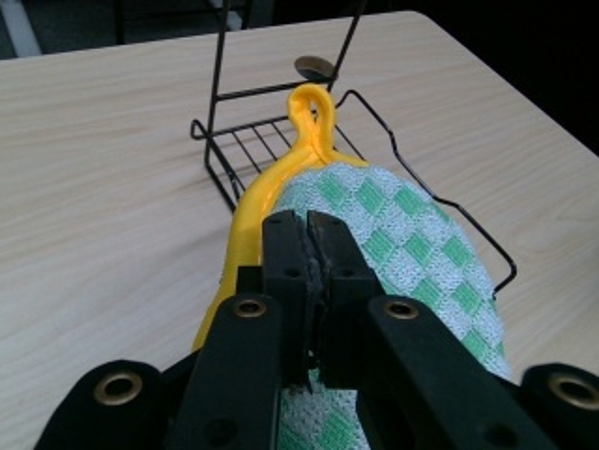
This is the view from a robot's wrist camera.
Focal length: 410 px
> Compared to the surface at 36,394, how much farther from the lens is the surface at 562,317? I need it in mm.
132
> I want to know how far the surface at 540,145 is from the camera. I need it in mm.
477
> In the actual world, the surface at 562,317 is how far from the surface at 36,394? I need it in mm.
365
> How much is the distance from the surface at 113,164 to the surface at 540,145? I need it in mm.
450
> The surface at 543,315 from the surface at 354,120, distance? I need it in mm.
232
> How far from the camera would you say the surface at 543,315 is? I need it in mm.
327
